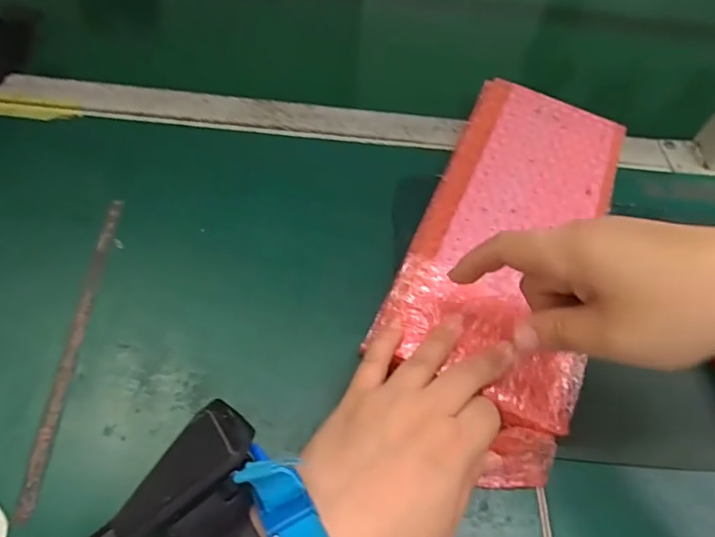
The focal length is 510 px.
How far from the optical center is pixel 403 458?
240 millimetres

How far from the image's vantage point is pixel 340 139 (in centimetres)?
42.5

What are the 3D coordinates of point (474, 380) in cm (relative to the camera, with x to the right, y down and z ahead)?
(6.4, 6.1, 27.8)

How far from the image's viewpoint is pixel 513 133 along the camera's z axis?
0.41m

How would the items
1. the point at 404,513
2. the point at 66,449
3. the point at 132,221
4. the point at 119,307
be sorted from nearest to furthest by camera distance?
the point at 404,513 < the point at 66,449 < the point at 119,307 < the point at 132,221

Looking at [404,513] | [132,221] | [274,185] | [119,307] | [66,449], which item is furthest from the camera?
[274,185]

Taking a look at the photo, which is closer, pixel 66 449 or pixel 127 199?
pixel 66 449

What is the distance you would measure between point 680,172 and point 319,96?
567 mm

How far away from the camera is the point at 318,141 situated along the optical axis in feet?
1.39

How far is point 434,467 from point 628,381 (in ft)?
0.53

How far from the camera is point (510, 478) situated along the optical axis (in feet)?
0.95

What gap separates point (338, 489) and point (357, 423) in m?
0.03

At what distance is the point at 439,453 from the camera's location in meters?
0.24

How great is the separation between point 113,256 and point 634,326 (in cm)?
30.8

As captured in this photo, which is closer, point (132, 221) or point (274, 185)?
point (132, 221)

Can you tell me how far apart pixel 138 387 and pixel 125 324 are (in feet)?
0.14

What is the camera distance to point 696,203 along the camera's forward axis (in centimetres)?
42.3

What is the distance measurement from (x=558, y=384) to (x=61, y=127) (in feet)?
1.34

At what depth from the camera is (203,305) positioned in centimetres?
33.5

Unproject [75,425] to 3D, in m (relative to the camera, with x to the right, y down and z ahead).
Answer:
(-0.158, 0.088, 0.286)

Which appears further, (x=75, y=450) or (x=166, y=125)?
(x=166, y=125)

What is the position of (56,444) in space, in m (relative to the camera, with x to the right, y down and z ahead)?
(-0.165, 0.096, 0.279)

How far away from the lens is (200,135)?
1.355ft
